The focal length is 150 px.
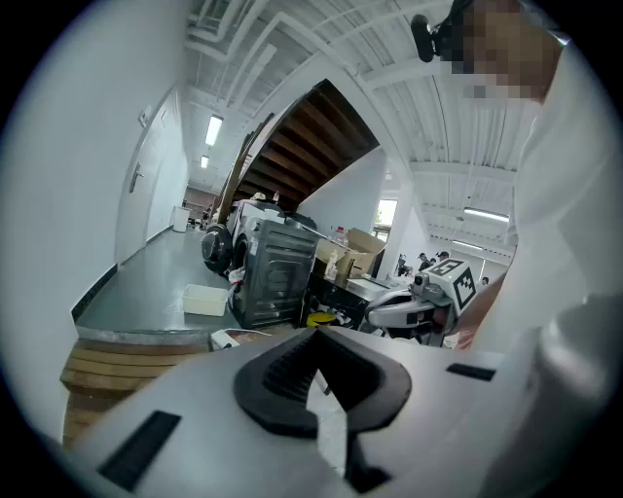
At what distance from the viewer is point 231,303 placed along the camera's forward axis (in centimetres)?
115.3

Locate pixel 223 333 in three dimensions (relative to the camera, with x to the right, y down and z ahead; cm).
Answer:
(-60.3, 54.8, 81.5)

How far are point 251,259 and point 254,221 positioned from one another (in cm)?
26.7

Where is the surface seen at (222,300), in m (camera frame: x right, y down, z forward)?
(-0.808, 0.433, 1.143)

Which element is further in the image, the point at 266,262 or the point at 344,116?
the point at 344,116

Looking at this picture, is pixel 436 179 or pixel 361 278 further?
pixel 436 179

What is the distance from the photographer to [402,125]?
4.804 feet

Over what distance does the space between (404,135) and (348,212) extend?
1439mm

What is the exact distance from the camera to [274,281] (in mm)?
1080

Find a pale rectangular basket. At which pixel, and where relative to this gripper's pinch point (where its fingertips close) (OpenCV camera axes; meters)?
(204, 301), offset (-0.842, 0.329, 0.834)

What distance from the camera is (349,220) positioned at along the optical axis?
85.75 inches

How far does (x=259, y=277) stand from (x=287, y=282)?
0.838 ft

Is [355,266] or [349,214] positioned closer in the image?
[355,266]

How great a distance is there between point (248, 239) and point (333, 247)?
66.1cm

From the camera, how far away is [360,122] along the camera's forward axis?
4.874 feet

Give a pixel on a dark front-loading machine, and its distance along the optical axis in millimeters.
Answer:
(215, 250), 1202 millimeters

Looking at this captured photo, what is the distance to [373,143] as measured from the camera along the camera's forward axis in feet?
5.855

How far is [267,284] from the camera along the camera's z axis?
1.039 metres

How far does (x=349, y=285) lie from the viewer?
1.032 metres
